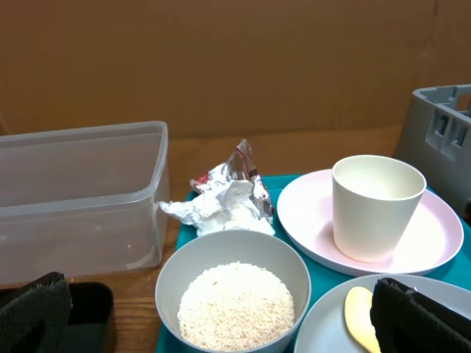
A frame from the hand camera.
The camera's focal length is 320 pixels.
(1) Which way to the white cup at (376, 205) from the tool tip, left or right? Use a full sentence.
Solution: To reach the white cup at (376, 205), the hand has to go right.
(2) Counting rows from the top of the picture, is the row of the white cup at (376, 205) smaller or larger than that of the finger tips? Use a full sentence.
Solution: The row number is smaller for the white cup at (376, 205).
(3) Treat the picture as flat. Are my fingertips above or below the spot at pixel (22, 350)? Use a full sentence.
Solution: The fingertips appear above the spot at pixel (22, 350) in the picture.
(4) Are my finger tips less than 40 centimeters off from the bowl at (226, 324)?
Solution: yep
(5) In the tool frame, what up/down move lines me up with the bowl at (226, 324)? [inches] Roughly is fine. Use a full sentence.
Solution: The up/down move of the end effector in its own frame that lines it up with the bowl at (226, 324) is 6 inches down.
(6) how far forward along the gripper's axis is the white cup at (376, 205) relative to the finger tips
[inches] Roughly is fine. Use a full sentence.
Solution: The white cup at (376, 205) lies ahead of the gripper tips, along the gripper axis, by 6 inches.
